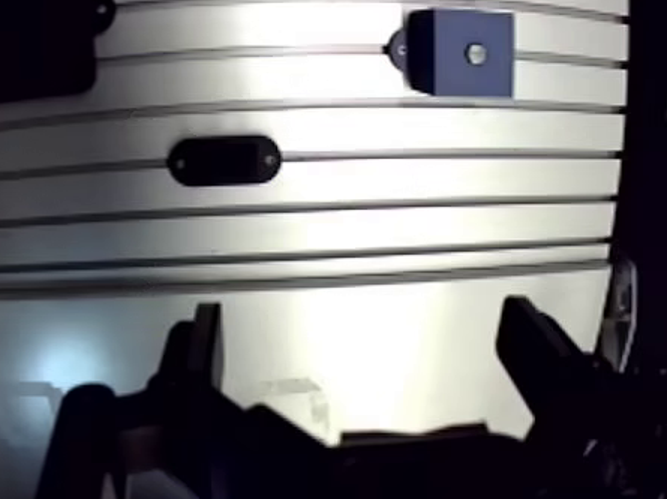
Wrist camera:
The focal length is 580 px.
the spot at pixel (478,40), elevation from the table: 2.9 in.
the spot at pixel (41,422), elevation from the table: 0.0 in.
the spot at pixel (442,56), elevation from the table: 2.9 in.
